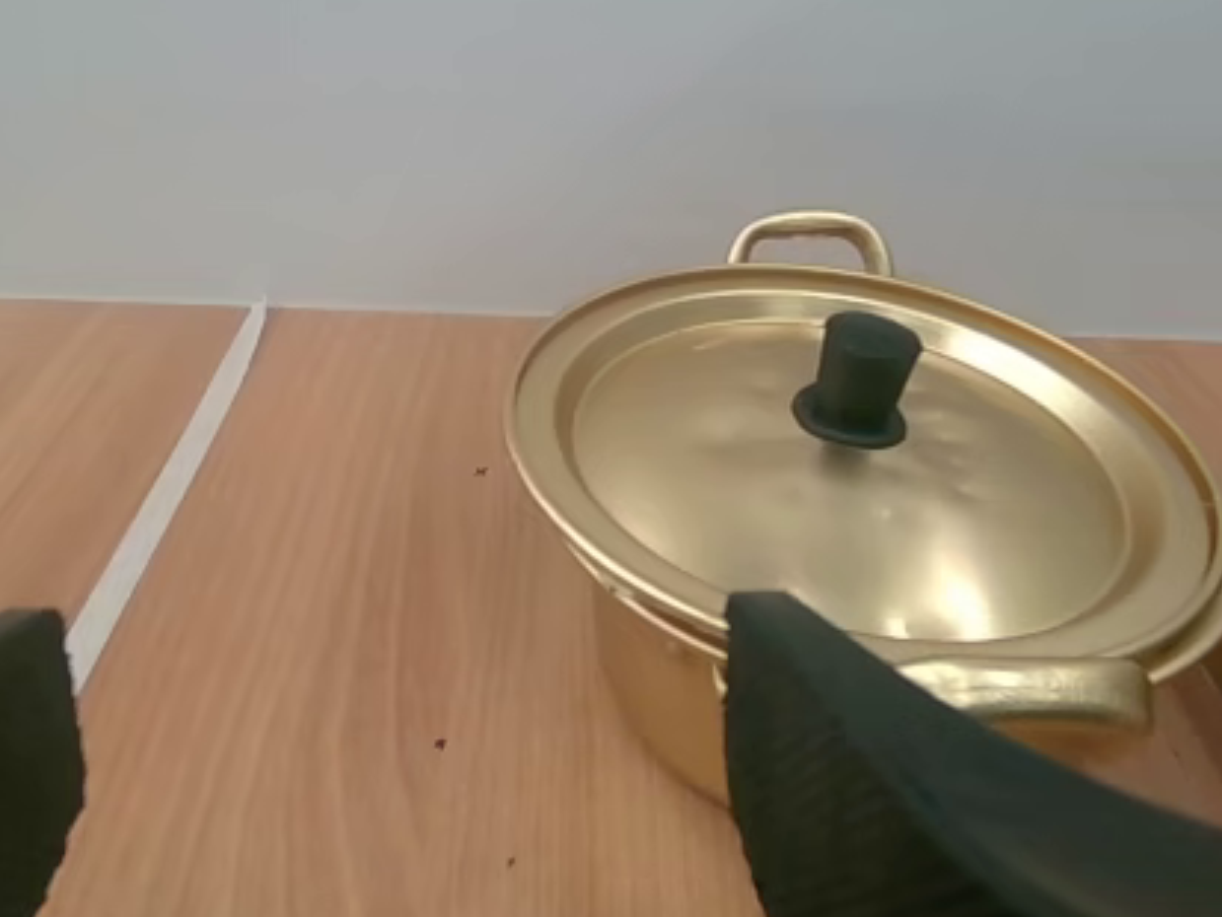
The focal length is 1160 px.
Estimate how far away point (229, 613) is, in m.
0.335
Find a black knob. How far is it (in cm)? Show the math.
Position in the image: (853, 403)
Endpoints: (845, 442), (870, 314)
Size in pixels = √((870 - 845)² + (442 - 314)²) = 130 px
Physical size ≈ 3.1 cm
Distance = focal length × physical size / size in pixels = 1160 × 3.1 / 130 = 27.7 cm
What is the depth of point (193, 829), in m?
0.269
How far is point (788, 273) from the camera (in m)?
0.349
